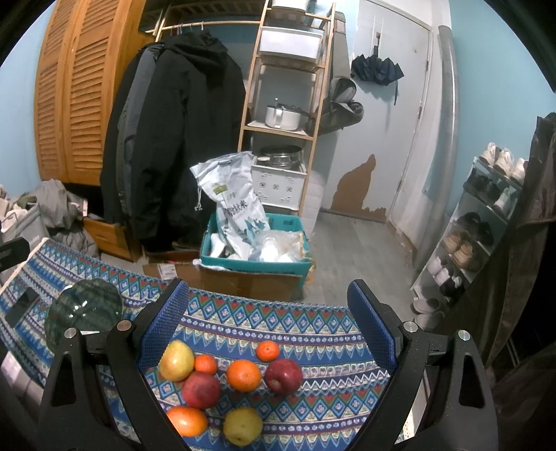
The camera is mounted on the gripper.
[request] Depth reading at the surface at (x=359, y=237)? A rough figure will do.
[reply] Roughly 157 centimetres.
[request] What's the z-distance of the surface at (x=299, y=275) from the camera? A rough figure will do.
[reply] Roughly 69 centimetres.
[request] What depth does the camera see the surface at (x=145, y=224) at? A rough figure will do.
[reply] Roughly 68 centimetres.
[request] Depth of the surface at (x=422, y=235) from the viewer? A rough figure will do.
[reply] Roughly 142 centimetres.
